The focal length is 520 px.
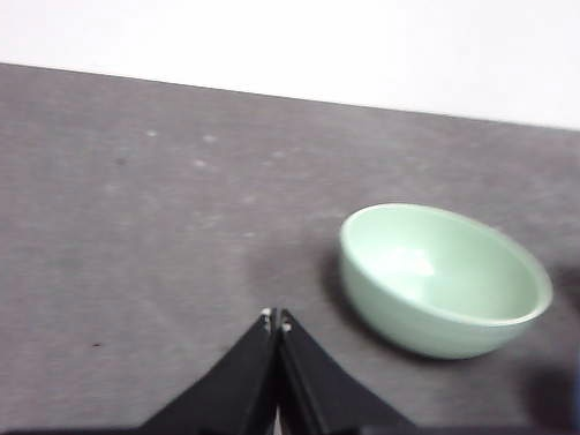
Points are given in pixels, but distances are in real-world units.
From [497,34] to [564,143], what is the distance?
214 millimetres

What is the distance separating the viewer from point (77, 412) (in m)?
0.26

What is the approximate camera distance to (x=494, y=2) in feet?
2.63

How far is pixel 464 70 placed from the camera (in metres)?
0.85

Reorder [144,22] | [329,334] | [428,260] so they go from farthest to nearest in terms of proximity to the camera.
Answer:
[144,22]
[428,260]
[329,334]

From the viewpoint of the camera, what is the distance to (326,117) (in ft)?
2.50

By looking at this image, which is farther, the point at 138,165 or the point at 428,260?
the point at 138,165

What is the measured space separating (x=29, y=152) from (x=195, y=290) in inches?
9.62

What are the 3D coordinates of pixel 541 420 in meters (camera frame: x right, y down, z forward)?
(0.153, 0.124, 0.324)

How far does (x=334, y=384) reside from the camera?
9.2cm

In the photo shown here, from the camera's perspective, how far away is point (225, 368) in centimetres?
9.8

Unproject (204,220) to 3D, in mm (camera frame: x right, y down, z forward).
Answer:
(-73, 3, 445)

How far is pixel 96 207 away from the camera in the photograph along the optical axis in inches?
16.86

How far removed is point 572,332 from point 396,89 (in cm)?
52.1

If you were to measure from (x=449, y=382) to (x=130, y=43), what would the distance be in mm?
600

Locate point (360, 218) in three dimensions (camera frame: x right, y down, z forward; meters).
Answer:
(0.051, 0.001, 0.384)

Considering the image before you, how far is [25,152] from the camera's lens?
0.48 m

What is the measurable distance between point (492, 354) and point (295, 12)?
0.55 meters

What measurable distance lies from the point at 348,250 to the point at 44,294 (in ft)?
0.64

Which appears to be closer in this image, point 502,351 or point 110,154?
point 502,351

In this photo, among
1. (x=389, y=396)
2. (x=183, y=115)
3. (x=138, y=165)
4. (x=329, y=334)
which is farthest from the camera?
(x=183, y=115)

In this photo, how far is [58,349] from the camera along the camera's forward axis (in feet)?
0.96

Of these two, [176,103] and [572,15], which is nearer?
[176,103]
